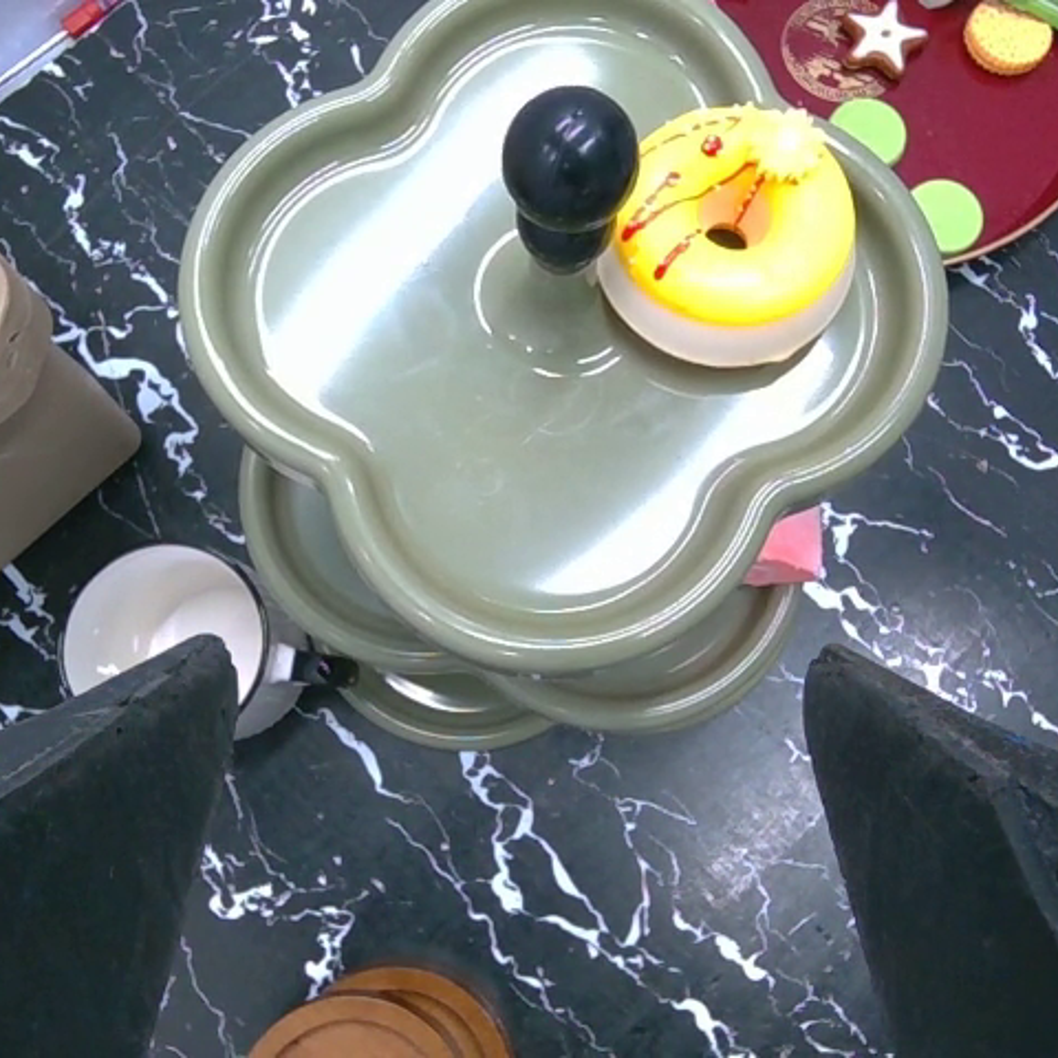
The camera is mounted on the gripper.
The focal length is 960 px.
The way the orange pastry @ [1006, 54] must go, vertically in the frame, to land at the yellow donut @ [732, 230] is down.
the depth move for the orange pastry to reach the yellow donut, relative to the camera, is closer
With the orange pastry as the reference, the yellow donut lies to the left in the picture.
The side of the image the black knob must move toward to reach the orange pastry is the right.
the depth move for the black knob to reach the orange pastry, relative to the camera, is farther
